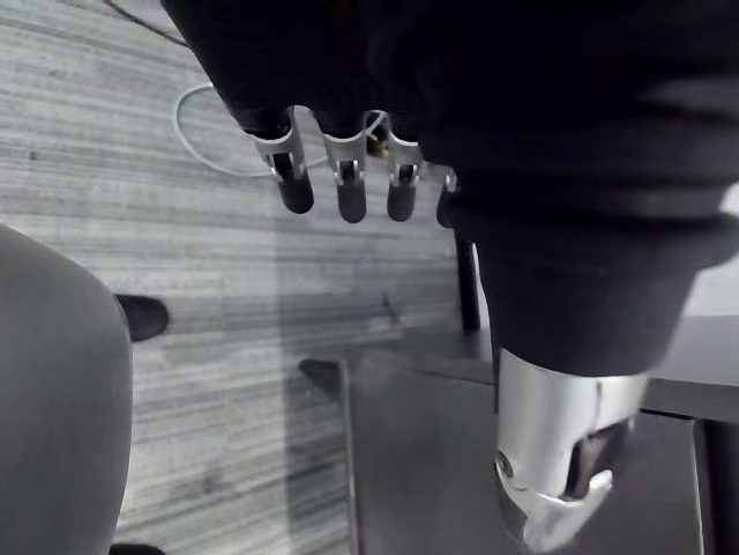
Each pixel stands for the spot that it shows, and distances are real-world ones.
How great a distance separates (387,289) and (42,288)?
0.611 m

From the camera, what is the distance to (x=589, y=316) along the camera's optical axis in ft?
0.211

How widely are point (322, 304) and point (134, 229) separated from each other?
0.316 m

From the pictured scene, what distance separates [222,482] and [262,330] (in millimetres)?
242

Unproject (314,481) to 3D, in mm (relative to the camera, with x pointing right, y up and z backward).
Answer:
(-117, -344, -627)

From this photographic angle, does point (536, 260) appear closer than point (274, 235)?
Yes

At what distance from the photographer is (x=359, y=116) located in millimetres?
115

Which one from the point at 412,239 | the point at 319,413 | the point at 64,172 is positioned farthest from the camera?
the point at 412,239

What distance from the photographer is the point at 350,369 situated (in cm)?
42.7

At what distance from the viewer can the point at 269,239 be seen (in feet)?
2.052

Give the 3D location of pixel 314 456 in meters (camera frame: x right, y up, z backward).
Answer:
(-0.118, -0.301, -0.630)

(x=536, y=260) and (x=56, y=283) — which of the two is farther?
(x=56, y=283)

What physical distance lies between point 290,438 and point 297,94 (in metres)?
0.624

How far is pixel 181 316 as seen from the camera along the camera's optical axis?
1.773 feet

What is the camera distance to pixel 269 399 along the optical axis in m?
0.597

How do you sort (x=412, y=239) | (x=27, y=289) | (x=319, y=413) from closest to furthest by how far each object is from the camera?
(x=27, y=289)
(x=319, y=413)
(x=412, y=239)

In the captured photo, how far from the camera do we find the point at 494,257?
70mm

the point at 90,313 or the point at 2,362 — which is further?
the point at 90,313

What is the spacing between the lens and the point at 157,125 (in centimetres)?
55.0

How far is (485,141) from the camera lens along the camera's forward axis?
0.199 feet

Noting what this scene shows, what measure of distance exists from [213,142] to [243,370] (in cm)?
38.5

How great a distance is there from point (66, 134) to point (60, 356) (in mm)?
515

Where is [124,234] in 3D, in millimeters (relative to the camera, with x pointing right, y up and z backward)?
(-375, 79, -513)
